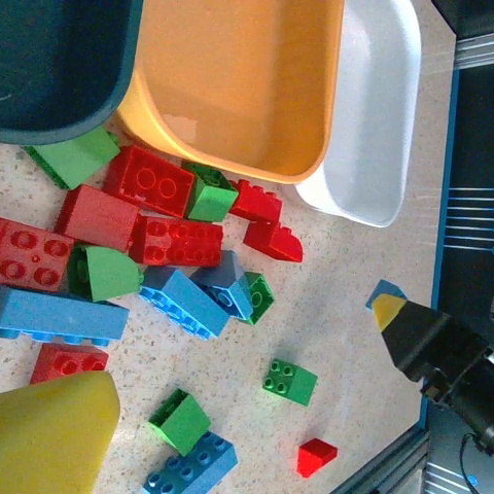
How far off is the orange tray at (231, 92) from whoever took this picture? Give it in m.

about 0.32 m

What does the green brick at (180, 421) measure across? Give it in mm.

about 40 mm

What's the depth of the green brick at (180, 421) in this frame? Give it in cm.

about 30 cm

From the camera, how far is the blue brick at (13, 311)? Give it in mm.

about 192 mm

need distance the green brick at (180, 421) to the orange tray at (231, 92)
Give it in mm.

about 255 mm

